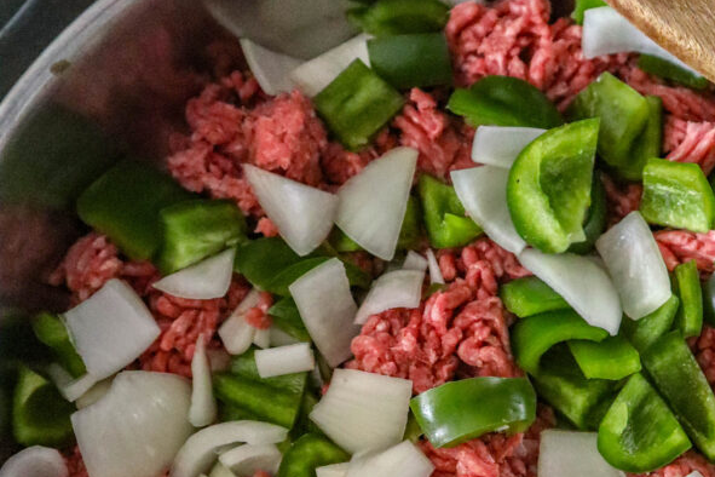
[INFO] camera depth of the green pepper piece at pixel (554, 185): 41.8 centimetres
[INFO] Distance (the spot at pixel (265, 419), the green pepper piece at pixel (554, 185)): 9.7 centimetres
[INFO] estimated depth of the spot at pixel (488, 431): 41.4 centimetres
